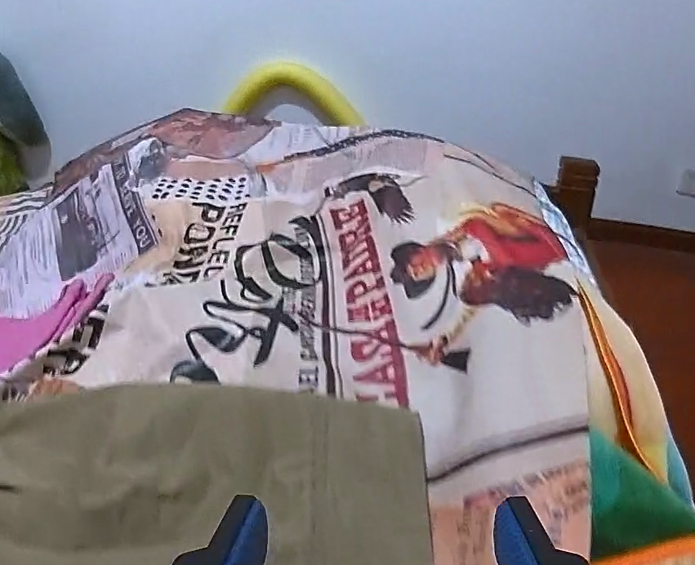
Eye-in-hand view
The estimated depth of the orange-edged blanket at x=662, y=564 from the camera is 19.7 centimetres.
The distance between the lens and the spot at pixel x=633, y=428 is 27.3 centimetres.
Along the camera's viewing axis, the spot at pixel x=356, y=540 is 22.8 centimetres out.
